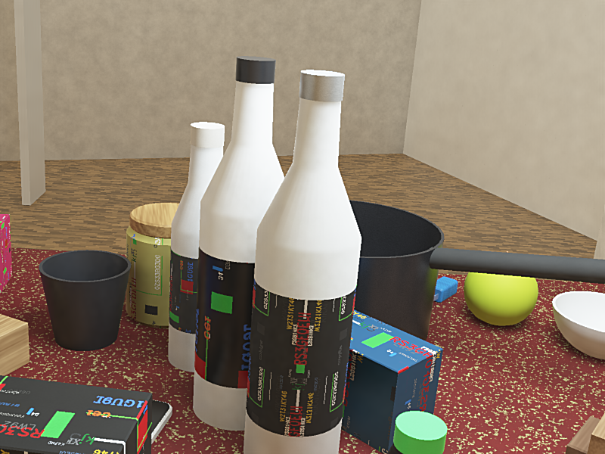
depth from camera for the point at (x=22, y=343)
Measure in inches. 27.1
Is the plug @ (x=445, y=289) nearer the camera than the bottle @ (x=304, y=290), or is it the reverse? bottle
The cup @ (x=86, y=302) — depth (inches)? 27.8
Which one's nearer, the point at (x=378, y=444) or the point at (x=100, y=325)? point at (x=378, y=444)
What depth does the camera see the point at (x=421, y=334) at (inches)? 30.9
